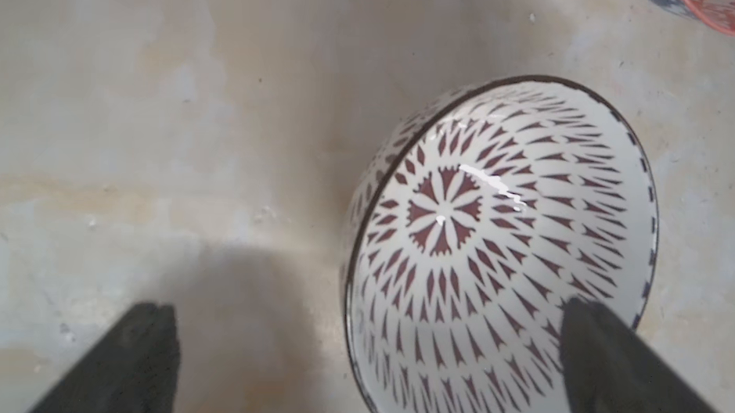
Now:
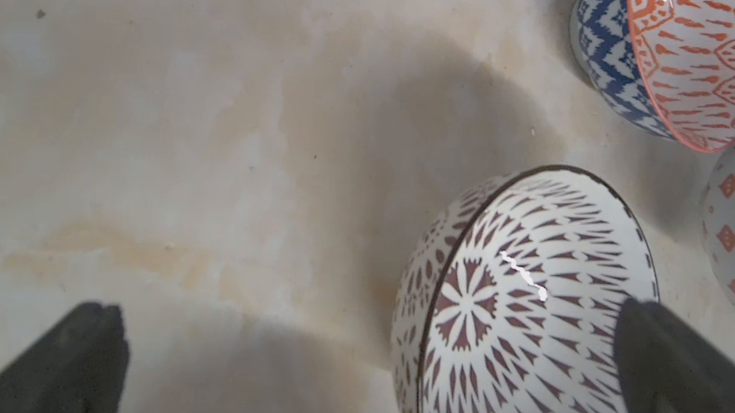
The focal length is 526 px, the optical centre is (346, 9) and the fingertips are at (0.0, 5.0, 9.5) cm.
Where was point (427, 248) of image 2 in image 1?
[365, 177]
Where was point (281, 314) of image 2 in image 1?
[242, 236]
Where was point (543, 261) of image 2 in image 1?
[531, 163]
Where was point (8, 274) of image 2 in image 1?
out of view
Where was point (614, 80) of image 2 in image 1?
out of view
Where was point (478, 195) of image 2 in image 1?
[417, 121]
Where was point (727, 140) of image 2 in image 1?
out of view
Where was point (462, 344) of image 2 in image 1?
[442, 249]
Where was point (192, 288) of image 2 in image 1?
[141, 223]
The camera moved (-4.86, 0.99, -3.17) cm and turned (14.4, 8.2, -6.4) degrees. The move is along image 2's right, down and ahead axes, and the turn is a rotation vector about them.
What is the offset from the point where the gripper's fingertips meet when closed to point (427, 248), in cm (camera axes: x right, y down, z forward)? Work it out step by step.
Match in image 1: (365, 177)
Lens distortion: small
Without the rotation = (365, 177) rotated by (-14.4, -8.2, 6.4) degrees = (257, 338)
Shift in x = 257 - 427 = -170 px
Pixels from centre = 257 - 346 = -89 px
Depth = (focal length · move right - pixels from centre · move ahead) / shift = (526 · (-4.86) - (-89) · (-3.17)) / (-170) = (-2556.36 - 282.13) / (-170) = -2838.49 / (-170) = 16.7 cm
Right of the camera ≈ 2.6 cm
Down from the camera ≈ 7.1 cm
Offset = (right, down, depth) - fingertips = (2.6, 7.1, 16.7) - (0.0, 5.0, 9.5) = (2.6, 2.1, 7.2) cm
Between the fingers? no
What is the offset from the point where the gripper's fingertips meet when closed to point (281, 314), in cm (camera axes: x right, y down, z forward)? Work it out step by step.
Match in image 1: (242, 236)
Lens distortion: small
Without the rotation = (242, 236) rotated by (-14.4, -8.2, 6.4) degrees = (97, 411)
Shift in x = 97 - 281 = -184 px
Pixels from centre = 97 - 346 = -249 px
Depth = (focal length · move right - pixels from centre · move ahead) / shift = (526 · (-4.86) - (-249) · (-3.17)) / (-184) = (-2556.36 - 789.33) / (-184) = -3345.69 / (-184) = 18.2 cm
Right of the camera ≈ -2.3 cm
Down from the camera ≈ 9.9 cm
Offset = (right, down, depth) - fingertips = (-2.3, 9.9, 18.2) - (0.0, 5.0, 9.5) = (-2.3, 4.9, 8.7) cm
Between the fingers? no
